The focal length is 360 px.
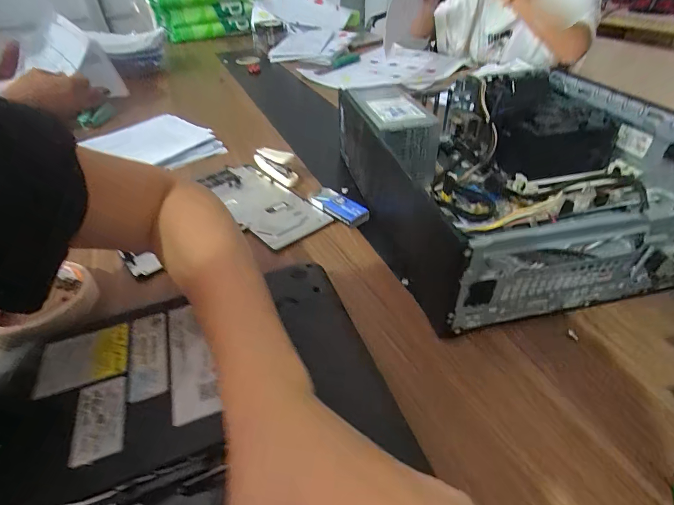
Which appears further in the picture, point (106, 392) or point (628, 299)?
point (628, 299)

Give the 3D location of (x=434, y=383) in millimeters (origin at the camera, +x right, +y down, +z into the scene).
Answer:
(74, 99, 271)

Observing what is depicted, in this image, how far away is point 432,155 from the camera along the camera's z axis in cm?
45.2

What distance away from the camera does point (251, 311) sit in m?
0.205

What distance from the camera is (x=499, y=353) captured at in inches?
11.18

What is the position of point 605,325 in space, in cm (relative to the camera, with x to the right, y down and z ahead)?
(22.1, 6.0, 29.4)

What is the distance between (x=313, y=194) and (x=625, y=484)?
38.8cm

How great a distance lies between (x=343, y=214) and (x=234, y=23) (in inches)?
55.50

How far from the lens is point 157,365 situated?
245 mm

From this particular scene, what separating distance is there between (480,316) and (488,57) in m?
1.015

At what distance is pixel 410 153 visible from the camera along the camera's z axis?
452 millimetres

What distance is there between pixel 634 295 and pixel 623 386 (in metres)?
0.101

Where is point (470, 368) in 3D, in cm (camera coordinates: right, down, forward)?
(10.4, 9.0, 27.7)

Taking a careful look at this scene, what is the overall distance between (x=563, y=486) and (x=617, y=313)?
0.169 m

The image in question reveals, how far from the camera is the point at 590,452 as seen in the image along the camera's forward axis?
0.231 metres

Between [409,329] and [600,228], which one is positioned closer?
[600,228]

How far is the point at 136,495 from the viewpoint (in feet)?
0.625

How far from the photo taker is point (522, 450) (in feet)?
0.759

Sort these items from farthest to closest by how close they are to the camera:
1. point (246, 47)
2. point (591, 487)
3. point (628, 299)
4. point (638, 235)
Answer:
point (246, 47), point (628, 299), point (638, 235), point (591, 487)

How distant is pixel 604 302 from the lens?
32.1 centimetres

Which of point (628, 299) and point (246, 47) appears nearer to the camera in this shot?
point (628, 299)

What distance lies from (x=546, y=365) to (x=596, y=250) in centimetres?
9.5

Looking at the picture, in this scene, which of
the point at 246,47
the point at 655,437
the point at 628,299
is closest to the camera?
the point at 655,437
